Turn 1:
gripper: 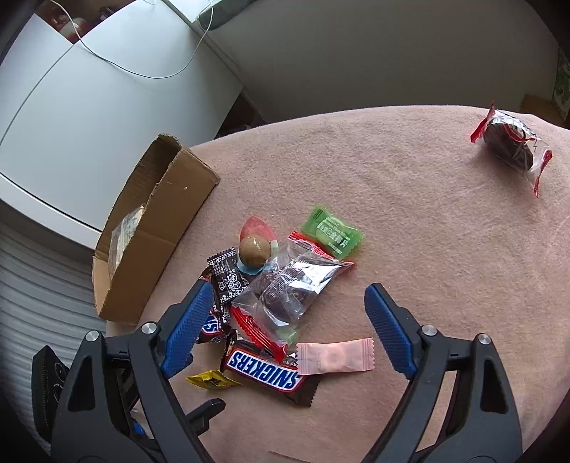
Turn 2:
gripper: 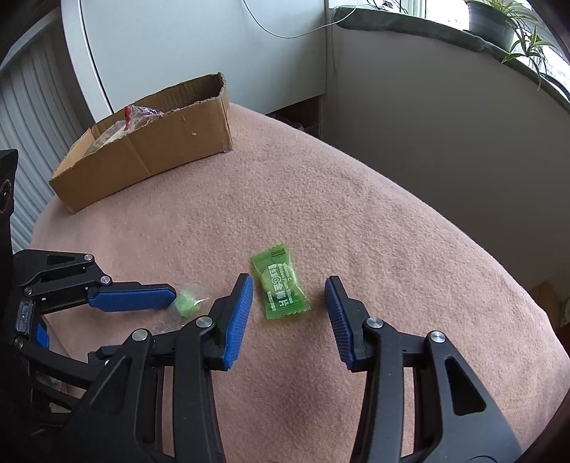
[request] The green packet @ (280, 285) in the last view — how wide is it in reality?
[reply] Around 2.3 cm
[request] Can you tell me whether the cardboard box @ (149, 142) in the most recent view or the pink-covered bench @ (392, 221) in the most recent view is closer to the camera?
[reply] The pink-covered bench
